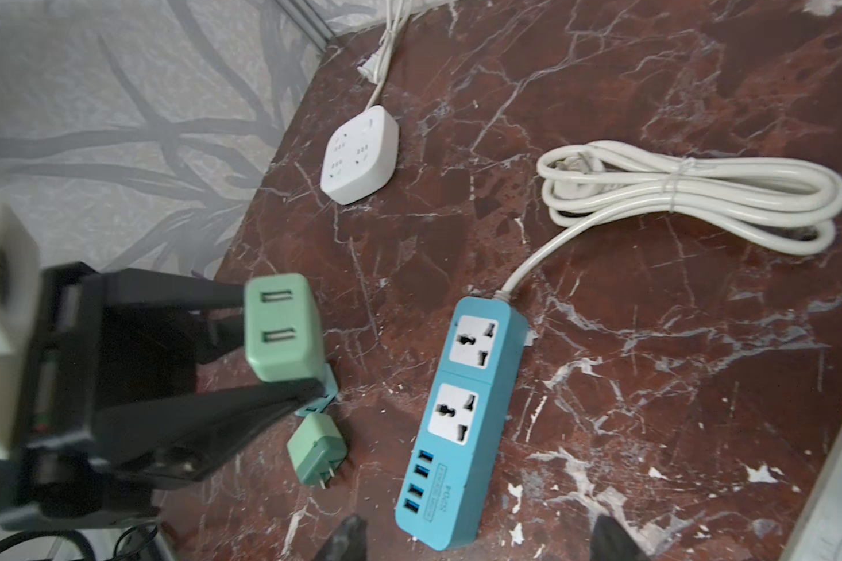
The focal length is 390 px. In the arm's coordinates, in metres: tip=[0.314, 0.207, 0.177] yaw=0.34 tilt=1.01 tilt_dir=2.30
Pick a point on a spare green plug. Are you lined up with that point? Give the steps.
Spare green plug: pixel (317, 450)
Spot straight below the gripper: (619, 515)
Gap right in the image ≈ -0.237 m
Gap up in the image ≈ 0.047 m
Image right, in the arm's axes = (cos(yaw), sin(yaw)) = (cos(0.34), sin(0.34)) = (0.943, 0.333)
Image up, in the arm's axes = (-sin(yaw), cos(yaw)) = (-0.333, 0.943)
Move = gap right · image right + gap up · image up = -0.237 · (0.943, 0.333) + 0.047 · (-0.333, 0.943) = (-0.239, -0.035) m
Target = tip + move = (0.314, 0.207) + (-0.239, -0.035) = (0.075, 0.172) m
Distance to move = √((-0.239)² + (-0.035)²) = 0.242 m
Lined up (within 0.02 m)? 0.242 ≥ 0.02, so no
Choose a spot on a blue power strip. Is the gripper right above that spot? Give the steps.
Blue power strip: pixel (462, 418)
Spot straight below the gripper: (619, 515)
Gap right in the image ≈ -0.089 m
Gap up in the image ≈ 0.056 m
Image right, in the arm's axes = (cos(yaw), sin(yaw)) = (cos(0.34), sin(0.34)) = (0.943, 0.333)
Image up, in the arm's axes = (-sin(yaw), cos(yaw)) = (-0.333, 0.943)
Move = gap right · image right + gap up · image up = -0.089 · (0.943, 0.333) + 0.056 · (-0.333, 0.943) = (-0.103, 0.023) m
Target = tip + move = (0.314, 0.207) + (-0.103, 0.023) = (0.211, 0.230) m
Distance to move = √((-0.103)² + 0.023²) = 0.106 m
Lined up (within 0.02 m)? 0.106 ≥ 0.02, so no
